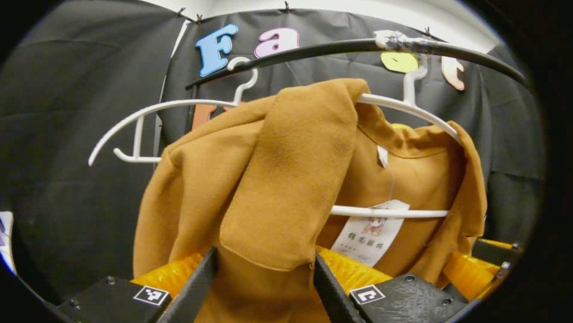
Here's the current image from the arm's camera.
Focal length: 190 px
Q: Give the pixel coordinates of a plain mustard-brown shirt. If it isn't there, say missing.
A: [292, 174]
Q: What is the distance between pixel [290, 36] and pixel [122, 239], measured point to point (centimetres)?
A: 134.4
